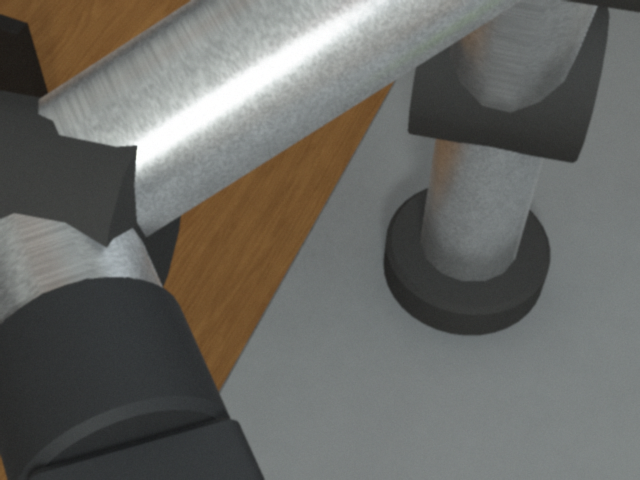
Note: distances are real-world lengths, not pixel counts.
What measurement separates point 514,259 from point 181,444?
0.424m

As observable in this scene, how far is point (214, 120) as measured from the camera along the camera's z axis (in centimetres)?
36.0

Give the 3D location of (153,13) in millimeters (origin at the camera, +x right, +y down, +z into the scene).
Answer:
(-362, -493, 2149)

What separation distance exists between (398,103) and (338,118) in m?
1.144

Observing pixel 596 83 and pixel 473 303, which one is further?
pixel 473 303

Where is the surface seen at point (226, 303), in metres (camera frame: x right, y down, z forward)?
(-0.161, 0.109, 1.701)

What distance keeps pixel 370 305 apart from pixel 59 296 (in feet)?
1.325

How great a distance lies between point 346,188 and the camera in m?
0.773

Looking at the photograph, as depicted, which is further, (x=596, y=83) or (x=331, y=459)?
(x=331, y=459)

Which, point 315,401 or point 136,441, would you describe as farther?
point 315,401

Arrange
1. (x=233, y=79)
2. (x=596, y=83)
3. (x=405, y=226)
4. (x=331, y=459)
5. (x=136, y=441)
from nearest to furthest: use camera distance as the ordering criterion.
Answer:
(x=136, y=441)
(x=233, y=79)
(x=596, y=83)
(x=331, y=459)
(x=405, y=226)

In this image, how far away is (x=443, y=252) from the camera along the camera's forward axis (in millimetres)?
665

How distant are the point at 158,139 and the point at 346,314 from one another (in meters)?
0.363

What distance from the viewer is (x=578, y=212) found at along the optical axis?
0.761 meters

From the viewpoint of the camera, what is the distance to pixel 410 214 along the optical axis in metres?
0.713

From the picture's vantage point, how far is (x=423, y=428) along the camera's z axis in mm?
650

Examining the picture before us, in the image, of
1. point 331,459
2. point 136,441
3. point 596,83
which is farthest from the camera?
point 331,459

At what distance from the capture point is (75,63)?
205.3 centimetres

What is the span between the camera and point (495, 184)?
59.6cm

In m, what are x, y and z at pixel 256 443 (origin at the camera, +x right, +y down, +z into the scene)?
(-0.041, 0.132, 0.643)

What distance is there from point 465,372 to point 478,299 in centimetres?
5.1

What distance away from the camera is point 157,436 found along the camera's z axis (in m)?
0.313

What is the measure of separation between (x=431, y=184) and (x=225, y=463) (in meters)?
0.365
